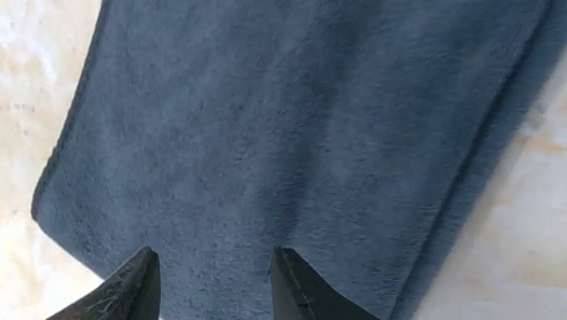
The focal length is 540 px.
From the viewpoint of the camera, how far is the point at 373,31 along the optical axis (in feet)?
0.558

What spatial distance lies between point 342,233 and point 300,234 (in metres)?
0.016

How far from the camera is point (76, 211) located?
238 millimetres

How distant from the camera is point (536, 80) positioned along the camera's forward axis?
0.516 ft

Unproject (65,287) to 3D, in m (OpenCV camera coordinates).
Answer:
(-0.106, 0.062, 0.250)

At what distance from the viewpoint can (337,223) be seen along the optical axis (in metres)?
0.182

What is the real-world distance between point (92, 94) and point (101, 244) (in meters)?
0.067

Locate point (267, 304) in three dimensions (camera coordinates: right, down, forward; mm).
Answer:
(-7, 55, 201)

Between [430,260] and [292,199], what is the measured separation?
0.050 meters

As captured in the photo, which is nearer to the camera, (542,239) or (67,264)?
(542,239)

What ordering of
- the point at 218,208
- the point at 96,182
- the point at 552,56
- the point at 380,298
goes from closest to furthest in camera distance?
1. the point at 552,56
2. the point at 380,298
3. the point at 218,208
4. the point at 96,182

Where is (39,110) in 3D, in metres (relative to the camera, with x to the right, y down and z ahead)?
(-0.112, -0.023, 0.239)

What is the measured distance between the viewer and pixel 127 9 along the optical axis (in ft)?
0.687

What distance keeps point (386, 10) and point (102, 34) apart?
0.116 metres

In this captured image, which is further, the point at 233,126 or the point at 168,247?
the point at 168,247

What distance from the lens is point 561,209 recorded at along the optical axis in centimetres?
16.1

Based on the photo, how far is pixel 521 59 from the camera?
0.516 feet

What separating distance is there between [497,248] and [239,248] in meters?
0.088

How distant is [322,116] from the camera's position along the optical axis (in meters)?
0.181

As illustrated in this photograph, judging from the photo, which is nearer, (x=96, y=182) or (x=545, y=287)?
(x=545, y=287)

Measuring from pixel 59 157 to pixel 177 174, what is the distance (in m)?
0.065

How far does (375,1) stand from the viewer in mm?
168

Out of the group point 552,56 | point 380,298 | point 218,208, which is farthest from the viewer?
point 218,208
